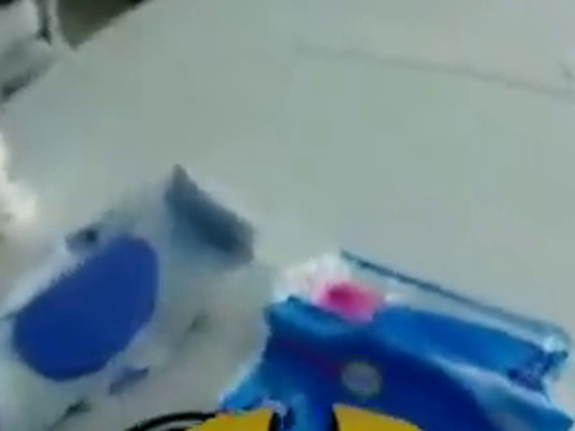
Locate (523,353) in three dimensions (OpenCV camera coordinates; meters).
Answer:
(0.101, 0.059, 0.158)

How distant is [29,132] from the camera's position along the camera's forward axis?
43.7 centimetres

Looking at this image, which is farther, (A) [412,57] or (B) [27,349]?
(A) [412,57]

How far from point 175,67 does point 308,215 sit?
0.951 ft

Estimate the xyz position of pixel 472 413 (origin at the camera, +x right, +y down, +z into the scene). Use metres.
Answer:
(0.069, 0.074, 0.138)

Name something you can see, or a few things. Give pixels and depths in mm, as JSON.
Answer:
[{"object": "blue pack", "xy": [422, 385], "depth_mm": 152}, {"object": "packet", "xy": [90, 316], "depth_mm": 220}]

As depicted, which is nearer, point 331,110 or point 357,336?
point 357,336

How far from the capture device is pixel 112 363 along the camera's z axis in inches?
7.78

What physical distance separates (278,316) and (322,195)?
111 millimetres

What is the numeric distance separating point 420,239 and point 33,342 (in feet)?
0.756

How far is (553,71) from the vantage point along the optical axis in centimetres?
31.2

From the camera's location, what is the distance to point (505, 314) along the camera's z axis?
0.180 m

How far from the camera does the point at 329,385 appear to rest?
0.562 ft

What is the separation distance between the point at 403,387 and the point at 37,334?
204 millimetres

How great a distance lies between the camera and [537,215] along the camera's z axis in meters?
0.217

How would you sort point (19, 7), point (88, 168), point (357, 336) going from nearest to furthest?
1. point (357, 336)
2. point (88, 168)
3. point (19, 7)

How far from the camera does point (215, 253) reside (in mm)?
221

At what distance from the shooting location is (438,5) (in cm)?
44.4
